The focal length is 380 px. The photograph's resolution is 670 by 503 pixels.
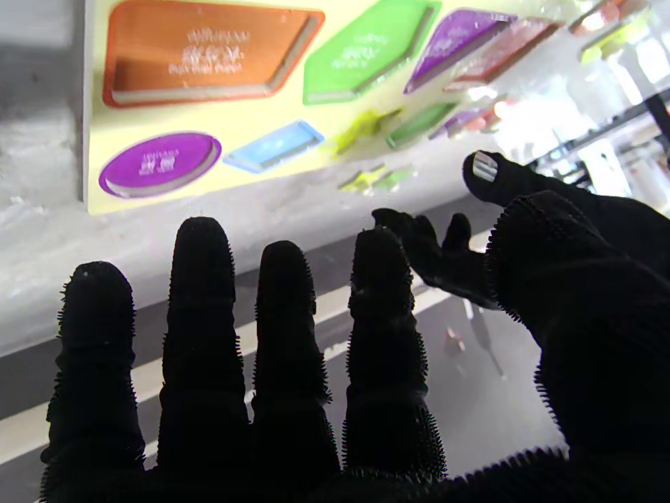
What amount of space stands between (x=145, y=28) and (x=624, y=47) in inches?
14.47

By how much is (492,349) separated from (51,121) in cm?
89.2

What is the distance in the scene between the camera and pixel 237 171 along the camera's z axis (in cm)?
19.0

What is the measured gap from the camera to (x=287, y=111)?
0.16 meters

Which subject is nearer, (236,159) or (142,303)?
(236,159)

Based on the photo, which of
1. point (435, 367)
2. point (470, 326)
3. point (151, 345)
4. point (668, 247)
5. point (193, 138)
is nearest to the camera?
point (193, 138)

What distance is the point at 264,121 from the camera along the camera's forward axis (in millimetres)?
155

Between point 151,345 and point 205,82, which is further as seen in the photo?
point 151,345

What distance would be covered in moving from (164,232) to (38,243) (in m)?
0.07

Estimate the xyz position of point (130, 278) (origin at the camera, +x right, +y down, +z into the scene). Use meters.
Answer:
(-0.169, 0.022, 0.297)

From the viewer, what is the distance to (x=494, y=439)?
76.6 cm

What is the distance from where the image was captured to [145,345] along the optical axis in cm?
43.2

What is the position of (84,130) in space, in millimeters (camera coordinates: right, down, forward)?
(-75, -36, 106)

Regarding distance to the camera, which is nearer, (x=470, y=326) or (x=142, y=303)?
(x=142, y=303)

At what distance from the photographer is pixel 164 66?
0.10 metres

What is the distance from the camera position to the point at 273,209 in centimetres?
30.0

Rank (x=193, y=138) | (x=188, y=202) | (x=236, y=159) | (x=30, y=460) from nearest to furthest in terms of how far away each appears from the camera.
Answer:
(x=193, y=138), (x=236, y=159), (x=188, y=202), (x=30, y=460)

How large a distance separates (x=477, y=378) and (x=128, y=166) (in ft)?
2.63

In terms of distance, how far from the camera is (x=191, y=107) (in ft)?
0.40

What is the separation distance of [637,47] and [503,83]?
0.17 metres

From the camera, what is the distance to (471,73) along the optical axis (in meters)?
0.21

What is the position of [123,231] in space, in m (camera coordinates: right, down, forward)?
(-0.118, -0.011, 0.201)
